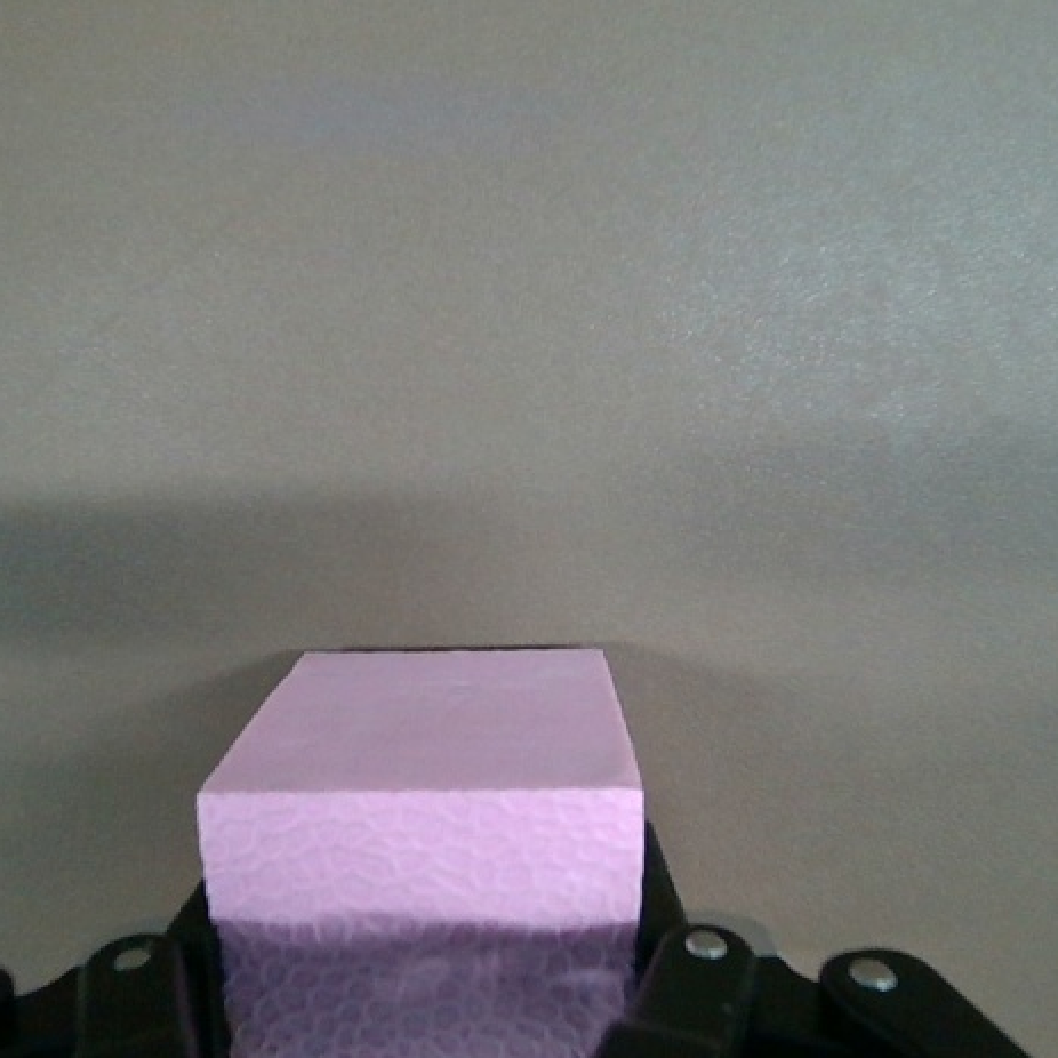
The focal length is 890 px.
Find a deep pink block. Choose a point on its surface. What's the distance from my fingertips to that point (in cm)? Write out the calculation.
Where the fingertips would meet: pixel (445, 855), depth ≈ 16.4 cm
Deep pink block: pixel (423, 816), depth ≈ 11.7 cm
Forward = object depth - fingertip depth = 11.7 - 16.4 = -4.7 cm
Right of the fingertips ≈ 0.0 cm
Down from the fingertips ≈ -2.2 cm
Total distance = √(forward² + right² + down²) = √((-4.7)² + 0.0² + (-2.2)²) = 5.2 cm
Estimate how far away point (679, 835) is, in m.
0.189
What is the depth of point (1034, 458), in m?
0.178
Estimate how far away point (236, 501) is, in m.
0.184
